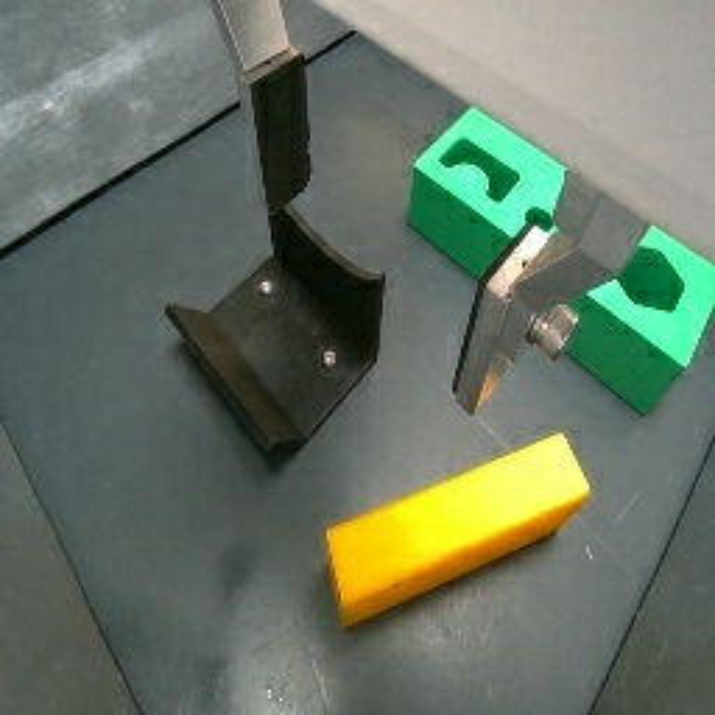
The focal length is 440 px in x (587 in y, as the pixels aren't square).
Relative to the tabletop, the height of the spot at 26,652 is 3.3cm.
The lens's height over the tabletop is 28.5cm.
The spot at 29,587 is 2.5cm above the tabletop.
